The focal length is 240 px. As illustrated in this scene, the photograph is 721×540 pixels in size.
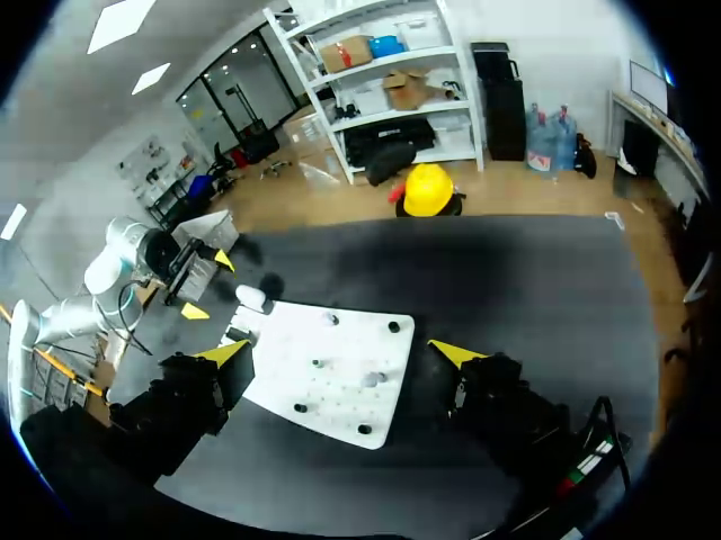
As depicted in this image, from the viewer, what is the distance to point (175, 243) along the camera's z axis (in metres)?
0.33

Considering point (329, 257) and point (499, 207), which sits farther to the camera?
point (499, 207)

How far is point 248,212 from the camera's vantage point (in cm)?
257.7

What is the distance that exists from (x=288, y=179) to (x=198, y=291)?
2.53 metres

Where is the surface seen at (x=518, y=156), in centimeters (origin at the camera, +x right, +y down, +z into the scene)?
(140.2, -86.4, 143.9)

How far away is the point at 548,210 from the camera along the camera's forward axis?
1090mm

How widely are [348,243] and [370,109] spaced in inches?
62.36

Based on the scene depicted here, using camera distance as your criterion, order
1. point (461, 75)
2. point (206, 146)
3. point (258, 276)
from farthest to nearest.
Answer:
point (206, 146) → point (461, 75) → point (258, 276)

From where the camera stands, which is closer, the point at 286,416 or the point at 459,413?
the point at 459,413

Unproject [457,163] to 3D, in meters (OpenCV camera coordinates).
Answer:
(0.921, -0.823, 1.719)

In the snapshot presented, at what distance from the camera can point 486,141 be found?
63.69 inches

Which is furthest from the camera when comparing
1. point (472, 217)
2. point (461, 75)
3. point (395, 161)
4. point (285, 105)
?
point (285, 105)

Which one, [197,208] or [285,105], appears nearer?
[197,208]

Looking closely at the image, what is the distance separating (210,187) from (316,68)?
9.070 feet

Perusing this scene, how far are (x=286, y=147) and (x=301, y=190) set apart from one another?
188.6cm

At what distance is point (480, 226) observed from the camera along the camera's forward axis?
1.066 feet

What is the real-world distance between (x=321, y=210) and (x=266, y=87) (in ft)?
10.05

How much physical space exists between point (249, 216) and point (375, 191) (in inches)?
57.20

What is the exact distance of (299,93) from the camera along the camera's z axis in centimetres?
306.3

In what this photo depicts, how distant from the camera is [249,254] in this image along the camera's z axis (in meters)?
0.51

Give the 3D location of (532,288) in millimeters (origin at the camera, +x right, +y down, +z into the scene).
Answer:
(231, 33, 231)

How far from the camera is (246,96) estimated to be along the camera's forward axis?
321.6 centimetres

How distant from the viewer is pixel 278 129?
12.632 ft
